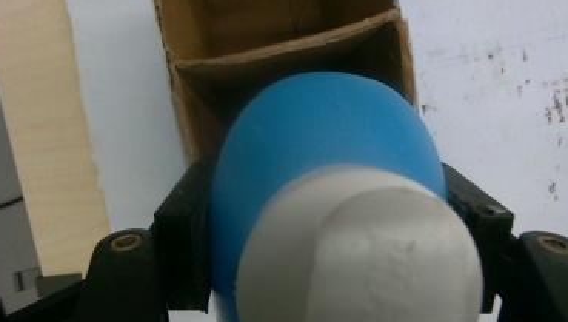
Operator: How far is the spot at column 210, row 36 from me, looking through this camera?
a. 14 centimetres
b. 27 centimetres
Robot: b
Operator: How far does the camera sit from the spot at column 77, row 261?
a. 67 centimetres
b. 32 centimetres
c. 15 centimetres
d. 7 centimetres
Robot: b
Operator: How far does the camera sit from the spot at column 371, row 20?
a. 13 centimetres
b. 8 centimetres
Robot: a
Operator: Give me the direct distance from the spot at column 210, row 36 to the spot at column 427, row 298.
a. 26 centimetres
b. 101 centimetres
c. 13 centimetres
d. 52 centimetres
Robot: a
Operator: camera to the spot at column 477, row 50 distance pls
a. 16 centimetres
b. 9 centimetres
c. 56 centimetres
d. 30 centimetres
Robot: d
